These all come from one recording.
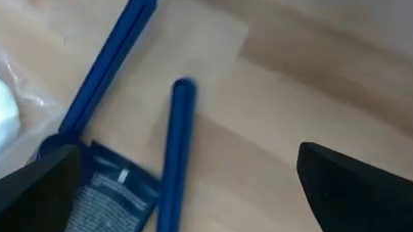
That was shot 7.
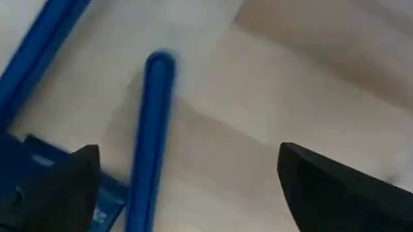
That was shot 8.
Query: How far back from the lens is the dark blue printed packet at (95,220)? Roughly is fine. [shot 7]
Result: 17 cm
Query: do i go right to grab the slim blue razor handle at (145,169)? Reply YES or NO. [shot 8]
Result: NO
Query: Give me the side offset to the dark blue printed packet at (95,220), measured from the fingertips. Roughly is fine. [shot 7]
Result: 5 cm left
